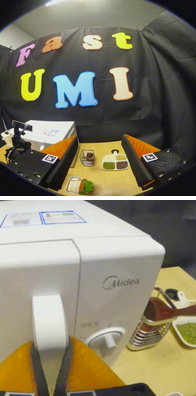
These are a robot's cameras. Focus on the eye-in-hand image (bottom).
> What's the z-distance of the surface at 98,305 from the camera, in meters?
Maybe 0.160 m.
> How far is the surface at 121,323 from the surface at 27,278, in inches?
They're about 4.5 in apart.
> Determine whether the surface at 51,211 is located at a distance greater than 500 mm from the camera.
Nope
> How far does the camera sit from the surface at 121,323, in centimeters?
About 19.1 cm.
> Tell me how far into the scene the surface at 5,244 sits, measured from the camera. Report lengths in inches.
That's 4.6 in.
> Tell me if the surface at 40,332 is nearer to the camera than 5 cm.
Nope
